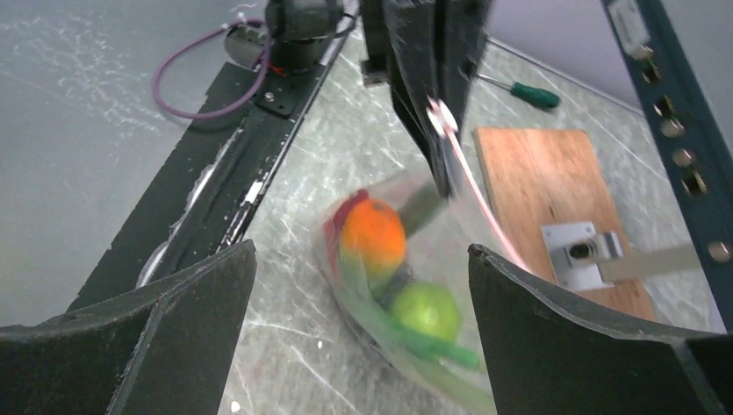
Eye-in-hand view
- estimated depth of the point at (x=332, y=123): 55.6 cm.
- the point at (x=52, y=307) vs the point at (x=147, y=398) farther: The point at (x=52, y=307).
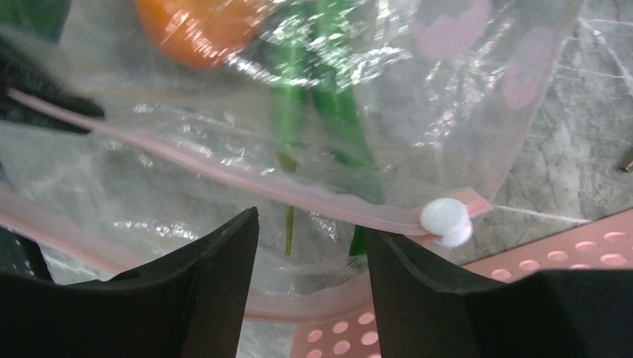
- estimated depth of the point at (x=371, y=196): 18.1 cm.
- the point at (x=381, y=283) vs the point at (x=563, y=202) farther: The point at (x=563, y=202).
